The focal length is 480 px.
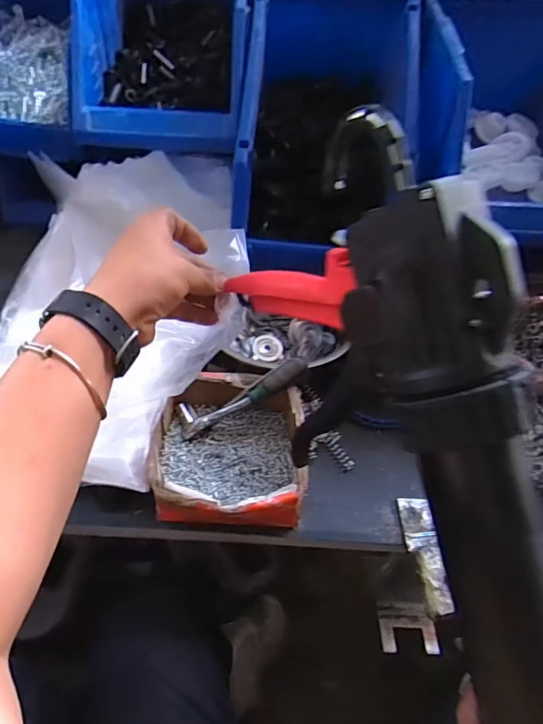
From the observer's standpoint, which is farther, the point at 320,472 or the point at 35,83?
the point at 35,83

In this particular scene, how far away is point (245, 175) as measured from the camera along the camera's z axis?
0.55 metres

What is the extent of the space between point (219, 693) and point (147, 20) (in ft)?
2.88

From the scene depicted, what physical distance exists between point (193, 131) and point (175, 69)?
0.541 feet

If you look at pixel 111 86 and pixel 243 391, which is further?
pixel 111 86

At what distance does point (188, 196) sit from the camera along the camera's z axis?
62.5cm

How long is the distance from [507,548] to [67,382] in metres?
0.26

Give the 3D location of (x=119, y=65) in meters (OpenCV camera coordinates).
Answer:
(-0.200, -0.369, 0.674)

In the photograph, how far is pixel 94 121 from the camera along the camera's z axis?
1.925 ft

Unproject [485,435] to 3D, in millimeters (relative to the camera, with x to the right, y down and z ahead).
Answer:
(97, 36, 225)

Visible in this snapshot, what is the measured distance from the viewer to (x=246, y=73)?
0.59 meters

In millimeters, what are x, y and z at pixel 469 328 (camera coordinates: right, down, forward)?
(87, -12, 228)

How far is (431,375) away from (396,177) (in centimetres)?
9.5

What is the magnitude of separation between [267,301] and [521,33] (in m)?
0.53

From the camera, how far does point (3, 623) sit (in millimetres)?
222

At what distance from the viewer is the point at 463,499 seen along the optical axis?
0.801 ft

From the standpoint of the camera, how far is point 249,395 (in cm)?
49.8

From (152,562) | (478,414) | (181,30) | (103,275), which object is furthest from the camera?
(152,562)

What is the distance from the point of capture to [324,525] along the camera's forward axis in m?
0.49

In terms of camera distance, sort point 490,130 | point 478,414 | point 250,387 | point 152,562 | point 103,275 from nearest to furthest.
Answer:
point 478,414
point 103,275
point 250,387
point 490,130
point 152,562

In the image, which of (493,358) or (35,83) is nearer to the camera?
(493,358)

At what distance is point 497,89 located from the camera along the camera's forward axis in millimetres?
694

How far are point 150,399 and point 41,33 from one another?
0.62 metres
